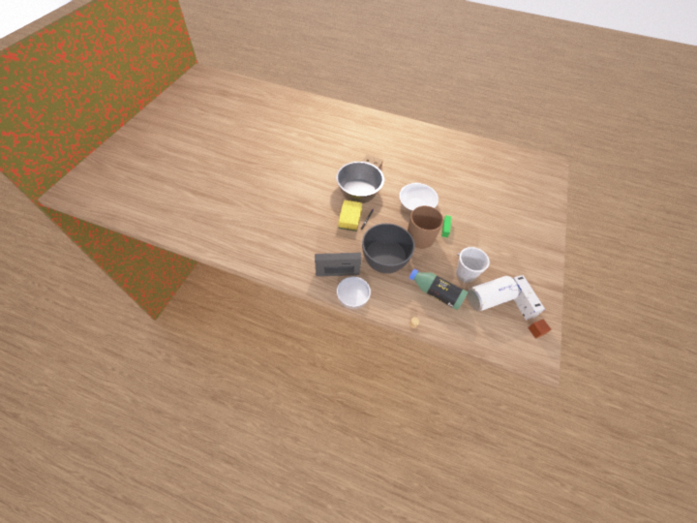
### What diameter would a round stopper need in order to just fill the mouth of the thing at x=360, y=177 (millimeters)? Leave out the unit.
147

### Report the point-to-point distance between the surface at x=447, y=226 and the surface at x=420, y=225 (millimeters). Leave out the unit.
83

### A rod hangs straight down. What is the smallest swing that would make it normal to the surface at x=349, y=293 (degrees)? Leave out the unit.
0

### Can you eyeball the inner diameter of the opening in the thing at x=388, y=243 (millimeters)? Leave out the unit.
143

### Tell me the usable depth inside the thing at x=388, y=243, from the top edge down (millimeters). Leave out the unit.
60

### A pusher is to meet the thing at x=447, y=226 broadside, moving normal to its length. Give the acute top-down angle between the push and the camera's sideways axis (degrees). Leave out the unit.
10

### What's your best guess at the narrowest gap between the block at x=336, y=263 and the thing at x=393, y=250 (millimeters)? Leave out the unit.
18

